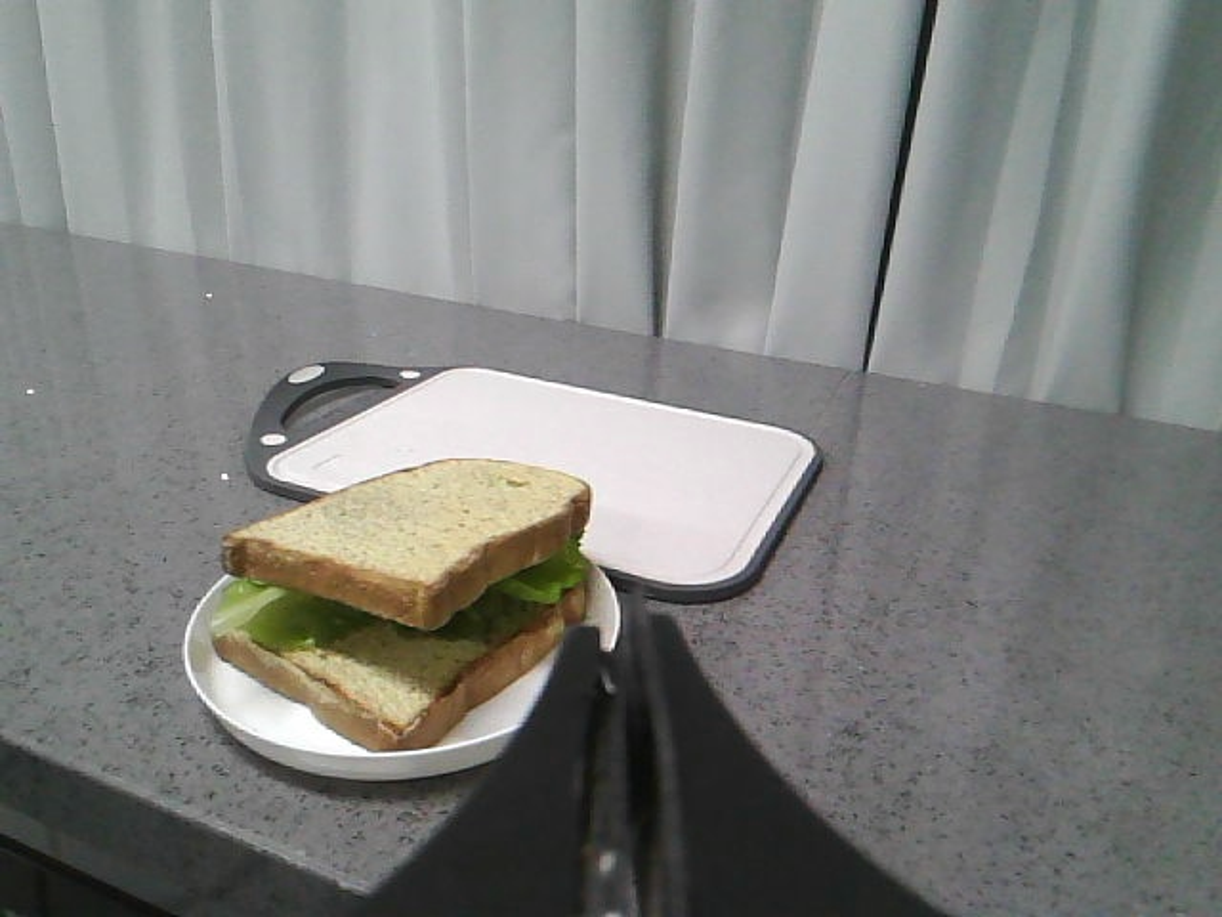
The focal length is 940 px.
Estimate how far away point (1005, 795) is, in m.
0.359
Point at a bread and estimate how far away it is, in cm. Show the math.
Location: (405, 545)
Opposite edges: (294, 588), (589, 495)
Apparent span = √((589 - 294)² + (588 - 495)²) = 309 px
True span ≈ 13.5 cm
Depth = focal length · true span / apparent span = 940 · 13.5 / 309 = 41.1 cm
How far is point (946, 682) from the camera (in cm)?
42.1
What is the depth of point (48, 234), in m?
1.144
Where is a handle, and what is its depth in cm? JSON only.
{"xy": [270, 438], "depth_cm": 61.2}
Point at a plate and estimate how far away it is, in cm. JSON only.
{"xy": [277, 726], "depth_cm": 36.9}
